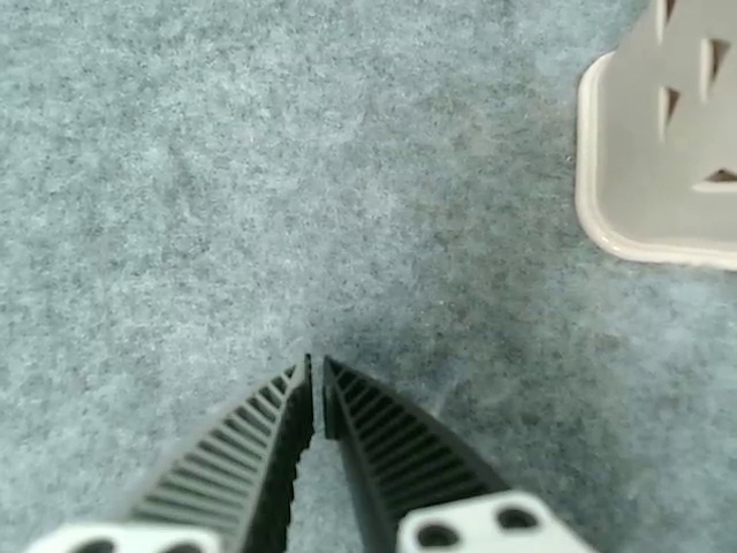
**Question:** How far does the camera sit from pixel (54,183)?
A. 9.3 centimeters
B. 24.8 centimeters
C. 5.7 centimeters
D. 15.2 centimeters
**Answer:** D

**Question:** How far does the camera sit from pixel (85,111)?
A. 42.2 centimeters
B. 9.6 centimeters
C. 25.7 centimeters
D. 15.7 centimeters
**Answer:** D

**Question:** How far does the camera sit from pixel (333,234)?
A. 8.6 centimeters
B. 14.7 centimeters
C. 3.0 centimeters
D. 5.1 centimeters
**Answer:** B

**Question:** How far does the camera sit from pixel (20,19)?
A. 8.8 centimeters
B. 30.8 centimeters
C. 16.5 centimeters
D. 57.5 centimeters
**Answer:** C

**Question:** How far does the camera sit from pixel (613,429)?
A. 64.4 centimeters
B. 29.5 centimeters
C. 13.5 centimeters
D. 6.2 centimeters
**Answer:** C

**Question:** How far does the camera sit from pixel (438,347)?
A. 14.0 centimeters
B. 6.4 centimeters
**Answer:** A

